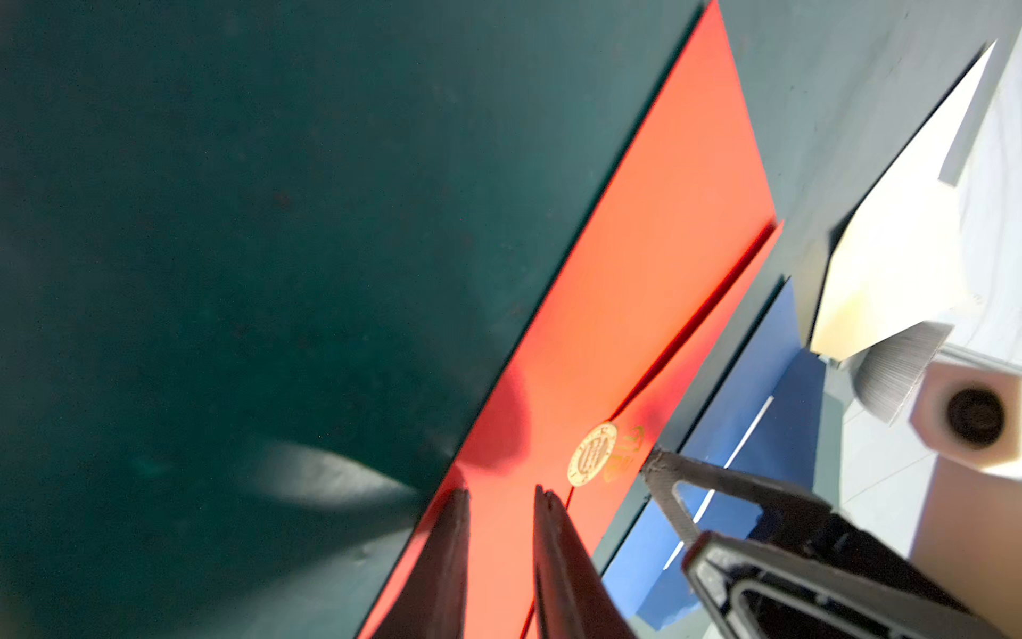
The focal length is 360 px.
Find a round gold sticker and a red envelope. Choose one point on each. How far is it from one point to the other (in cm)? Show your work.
Round gold sticker: at (591, 456), depth ≈ 12.8 cm
Red envelope: at (679, 236), depth ≈ 11.1 cm
Offset in the image plane ≈ 7.4 cm
Depth offset = 12.8 - 11.1 = 1.7 cm
Distance = sqrt(offset in the image plane^2 + depth offset^2) = sqrt(7.4^2 + 1.7^2) = 7.6 cm
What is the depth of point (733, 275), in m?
0.146
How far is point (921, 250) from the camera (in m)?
0.302
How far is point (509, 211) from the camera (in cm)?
7.2
